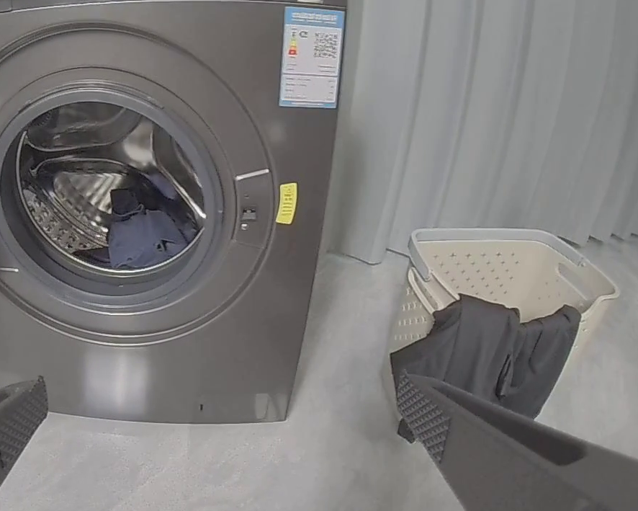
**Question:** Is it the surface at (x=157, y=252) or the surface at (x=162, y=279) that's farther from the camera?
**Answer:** The surface at (x=157, y=252)

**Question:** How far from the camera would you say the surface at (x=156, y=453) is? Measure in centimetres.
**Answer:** 61.2 cm

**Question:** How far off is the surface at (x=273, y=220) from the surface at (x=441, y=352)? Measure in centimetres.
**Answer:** 31.3 cm

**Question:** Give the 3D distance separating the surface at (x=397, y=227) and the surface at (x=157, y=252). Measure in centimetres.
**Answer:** 87.2 cm

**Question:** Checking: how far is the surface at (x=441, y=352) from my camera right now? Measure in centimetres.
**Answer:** 55.8 cm

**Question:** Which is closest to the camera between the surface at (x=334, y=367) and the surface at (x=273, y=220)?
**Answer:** The surface at (x=273, y=220)

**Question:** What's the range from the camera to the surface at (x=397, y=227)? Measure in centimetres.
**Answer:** 129.4 cm

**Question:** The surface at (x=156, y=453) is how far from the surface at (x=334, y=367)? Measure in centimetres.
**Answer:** 43.6 cm

